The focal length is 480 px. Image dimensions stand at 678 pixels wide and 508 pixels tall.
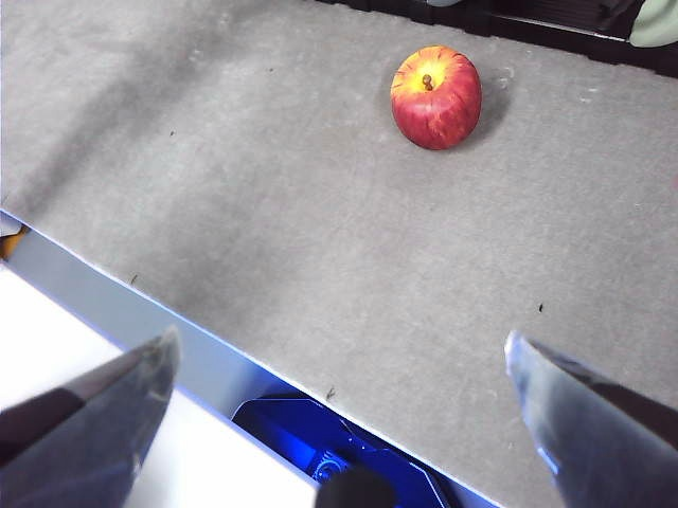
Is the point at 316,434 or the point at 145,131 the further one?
the point at 316,434

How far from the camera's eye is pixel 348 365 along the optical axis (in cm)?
35.9

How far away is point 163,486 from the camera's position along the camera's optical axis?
0.364 m

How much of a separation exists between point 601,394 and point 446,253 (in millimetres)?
275

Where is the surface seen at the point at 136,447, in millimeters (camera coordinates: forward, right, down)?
(107, -47, 44)

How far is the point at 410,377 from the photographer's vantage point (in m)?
0.344

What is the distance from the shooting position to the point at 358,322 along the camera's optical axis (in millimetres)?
369

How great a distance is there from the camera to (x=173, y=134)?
0.493 meters

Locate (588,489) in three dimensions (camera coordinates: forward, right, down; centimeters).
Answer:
(9.9, 5.0, 4.9)

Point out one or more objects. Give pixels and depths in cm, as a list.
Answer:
- apple (436,96): 34.8 cm

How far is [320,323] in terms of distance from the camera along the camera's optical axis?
1.237ft

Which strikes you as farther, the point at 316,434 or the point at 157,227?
the point at 316,434

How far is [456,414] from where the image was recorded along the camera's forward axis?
0.327 metres

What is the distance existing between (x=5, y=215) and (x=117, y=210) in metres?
0.191

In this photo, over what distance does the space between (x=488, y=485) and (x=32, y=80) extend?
2.180 ft

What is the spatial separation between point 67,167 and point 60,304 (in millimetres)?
155

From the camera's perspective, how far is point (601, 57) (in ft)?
1.274

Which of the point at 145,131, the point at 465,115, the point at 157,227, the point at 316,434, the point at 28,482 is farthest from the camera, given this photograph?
the point at 316,434
